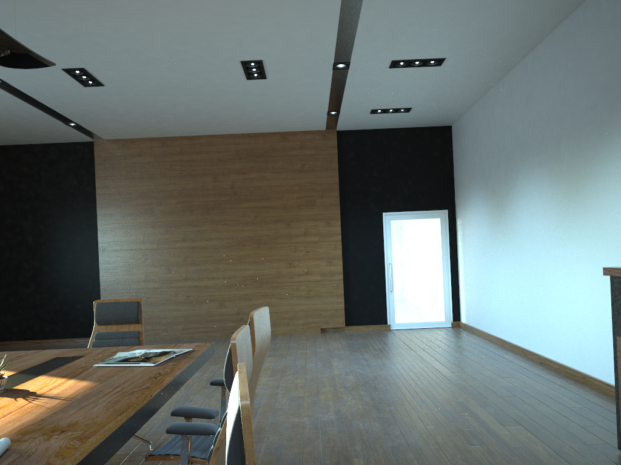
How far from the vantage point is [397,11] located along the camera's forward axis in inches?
203

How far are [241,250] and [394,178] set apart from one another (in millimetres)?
3112

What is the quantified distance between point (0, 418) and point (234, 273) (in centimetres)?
765

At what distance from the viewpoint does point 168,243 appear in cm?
978

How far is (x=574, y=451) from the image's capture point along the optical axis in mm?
3621

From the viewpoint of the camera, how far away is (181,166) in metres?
9.79

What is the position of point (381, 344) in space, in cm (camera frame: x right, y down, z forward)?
(110, 135, 833)

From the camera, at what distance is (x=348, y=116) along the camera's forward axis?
8.93m

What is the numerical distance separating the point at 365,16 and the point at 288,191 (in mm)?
4791

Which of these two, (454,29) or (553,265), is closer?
(454,29)

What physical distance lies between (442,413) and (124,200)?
727 centimetres

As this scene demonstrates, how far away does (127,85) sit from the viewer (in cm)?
693

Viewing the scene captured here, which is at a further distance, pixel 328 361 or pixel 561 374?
pixel 328 361

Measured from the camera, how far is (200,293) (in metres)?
9.78

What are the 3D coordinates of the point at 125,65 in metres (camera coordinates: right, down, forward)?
(-2.14, -2.23, 6.22)

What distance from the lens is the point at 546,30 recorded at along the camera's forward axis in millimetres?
5761

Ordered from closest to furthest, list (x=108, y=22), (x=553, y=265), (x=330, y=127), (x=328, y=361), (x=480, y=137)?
1. (x=108, y=22)
2. (x=553, y=265)
3. (x=328, y=361)
4. (x=480, y=137)
5. (x=330, y=127)

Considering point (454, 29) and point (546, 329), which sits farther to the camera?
point (546, 329)

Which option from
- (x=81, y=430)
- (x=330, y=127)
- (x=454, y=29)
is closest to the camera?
(x=81, y=430)

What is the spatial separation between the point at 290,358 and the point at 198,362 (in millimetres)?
4210

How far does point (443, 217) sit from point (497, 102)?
277cm

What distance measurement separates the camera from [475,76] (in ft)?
23.5

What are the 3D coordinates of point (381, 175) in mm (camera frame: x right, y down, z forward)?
(1301, -1513, 9895)
